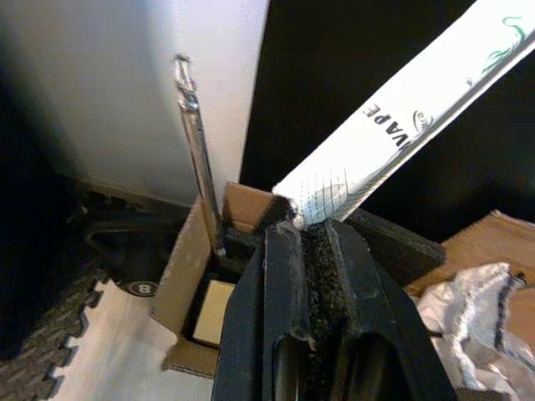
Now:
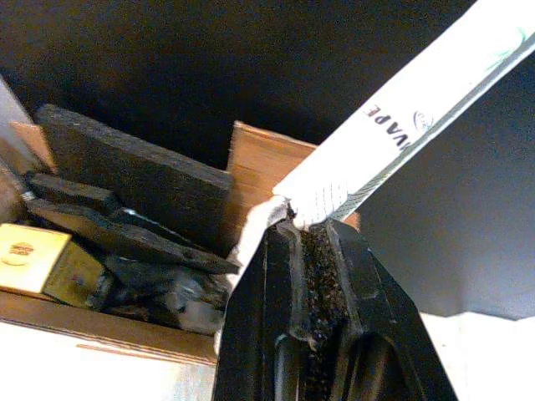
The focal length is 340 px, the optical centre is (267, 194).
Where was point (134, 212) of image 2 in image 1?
hidden
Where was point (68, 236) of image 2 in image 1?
hidden
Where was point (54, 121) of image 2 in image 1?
hidden
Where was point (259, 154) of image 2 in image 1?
[493, 235]
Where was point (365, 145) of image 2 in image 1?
moved
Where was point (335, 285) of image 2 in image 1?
on the gripper
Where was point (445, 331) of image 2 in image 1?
hidden
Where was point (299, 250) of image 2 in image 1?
on the gripper
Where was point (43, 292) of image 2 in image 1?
hidden
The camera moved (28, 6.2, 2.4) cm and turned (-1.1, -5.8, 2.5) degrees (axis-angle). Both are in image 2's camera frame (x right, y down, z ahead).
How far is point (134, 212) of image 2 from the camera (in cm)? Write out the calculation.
Match in image 1: hidden, so can't triangulate
Depth by eye ≈ 43.8 cm
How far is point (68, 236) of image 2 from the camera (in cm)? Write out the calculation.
Match in image 1: hidden, so can't triangulate
Depth by eye ≈ 40.1 cm
